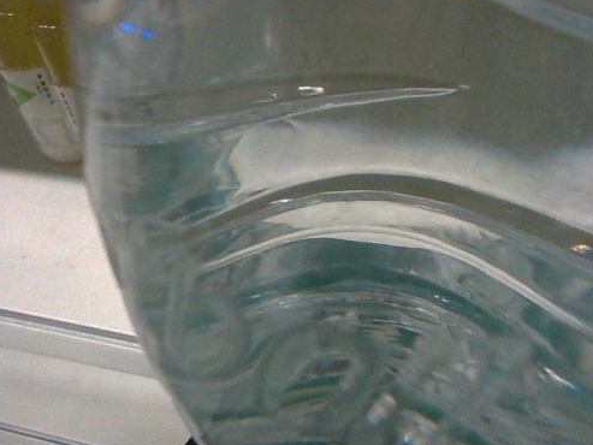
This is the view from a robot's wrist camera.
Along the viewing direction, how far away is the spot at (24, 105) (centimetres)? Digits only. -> 42.7
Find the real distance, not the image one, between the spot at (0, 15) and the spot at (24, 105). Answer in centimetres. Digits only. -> 7.2
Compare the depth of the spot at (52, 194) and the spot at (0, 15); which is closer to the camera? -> spot at (0, 15)
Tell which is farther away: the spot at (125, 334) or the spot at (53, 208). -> spot at (53, 208)
